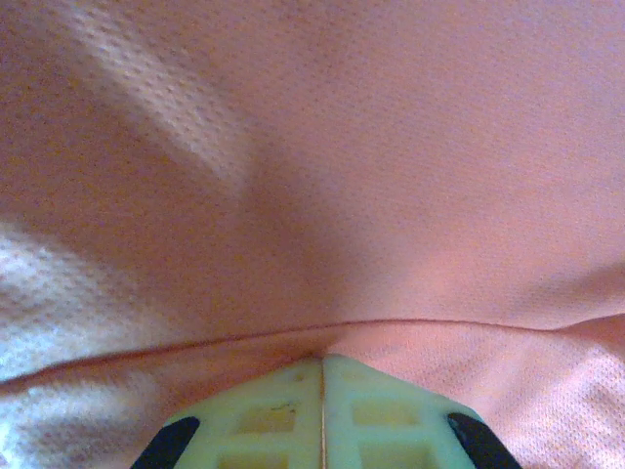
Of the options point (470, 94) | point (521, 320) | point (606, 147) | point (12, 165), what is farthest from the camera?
point (521, 320)

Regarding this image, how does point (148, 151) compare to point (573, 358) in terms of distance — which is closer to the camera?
point (148, 151)

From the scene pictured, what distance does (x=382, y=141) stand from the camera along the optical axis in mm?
81

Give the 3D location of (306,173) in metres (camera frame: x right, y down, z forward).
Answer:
(-0.002, -0.013, 0.079)

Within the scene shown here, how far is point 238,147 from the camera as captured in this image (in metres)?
0.072

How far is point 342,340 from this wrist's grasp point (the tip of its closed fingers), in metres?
0.012

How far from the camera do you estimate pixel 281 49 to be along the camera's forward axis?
67 millimetres

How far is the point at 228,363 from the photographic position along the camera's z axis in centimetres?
8.9

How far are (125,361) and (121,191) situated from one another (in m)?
0.035

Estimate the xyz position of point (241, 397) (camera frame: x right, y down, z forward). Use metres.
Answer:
(-0.014, 0.031, 0.071)

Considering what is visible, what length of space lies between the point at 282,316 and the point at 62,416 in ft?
0.163

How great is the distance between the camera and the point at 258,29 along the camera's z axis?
0.064 m

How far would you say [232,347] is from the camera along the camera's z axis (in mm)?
87

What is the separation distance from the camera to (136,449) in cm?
8.4

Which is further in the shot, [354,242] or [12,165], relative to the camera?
[354,242]

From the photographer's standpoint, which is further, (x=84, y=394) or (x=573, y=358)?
(x=573, y=358)

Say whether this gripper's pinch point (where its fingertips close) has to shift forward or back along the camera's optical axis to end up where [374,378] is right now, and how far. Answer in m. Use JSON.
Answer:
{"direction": "back", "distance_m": 0.017}

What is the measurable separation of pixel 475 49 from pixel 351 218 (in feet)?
0.145

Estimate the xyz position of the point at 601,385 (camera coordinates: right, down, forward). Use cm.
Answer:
(12.0, 6.3, 15.8)

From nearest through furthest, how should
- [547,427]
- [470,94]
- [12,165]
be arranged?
[12,165]
[470,94]
[547,427]

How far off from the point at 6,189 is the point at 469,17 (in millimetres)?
91

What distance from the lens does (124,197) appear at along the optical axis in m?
0.070

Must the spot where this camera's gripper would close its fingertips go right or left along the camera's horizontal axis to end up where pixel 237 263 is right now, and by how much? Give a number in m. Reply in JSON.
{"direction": "left", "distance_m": 0.019}

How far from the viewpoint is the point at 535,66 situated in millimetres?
86

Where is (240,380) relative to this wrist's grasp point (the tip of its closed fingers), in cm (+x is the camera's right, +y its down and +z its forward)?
(-2.0, 0.2, 0.0)

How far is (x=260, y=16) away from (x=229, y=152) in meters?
0.024
